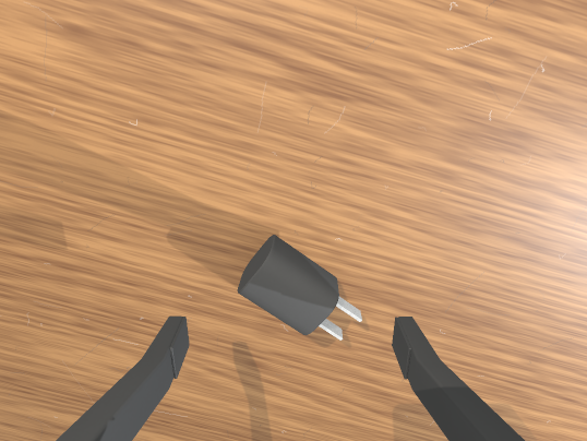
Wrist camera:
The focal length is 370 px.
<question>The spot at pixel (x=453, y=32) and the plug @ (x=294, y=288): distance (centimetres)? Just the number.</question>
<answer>10.7</answer>
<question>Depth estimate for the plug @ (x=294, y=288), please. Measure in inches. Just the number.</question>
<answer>5.6</answer>
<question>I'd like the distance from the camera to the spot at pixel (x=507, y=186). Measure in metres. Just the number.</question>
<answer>0.147</answer>
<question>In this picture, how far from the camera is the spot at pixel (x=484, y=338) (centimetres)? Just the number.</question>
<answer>17.6</answer>
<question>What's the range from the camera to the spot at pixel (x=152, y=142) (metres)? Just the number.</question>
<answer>0.146</answer>
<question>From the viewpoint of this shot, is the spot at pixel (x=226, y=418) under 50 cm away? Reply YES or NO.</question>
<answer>YES</answer>
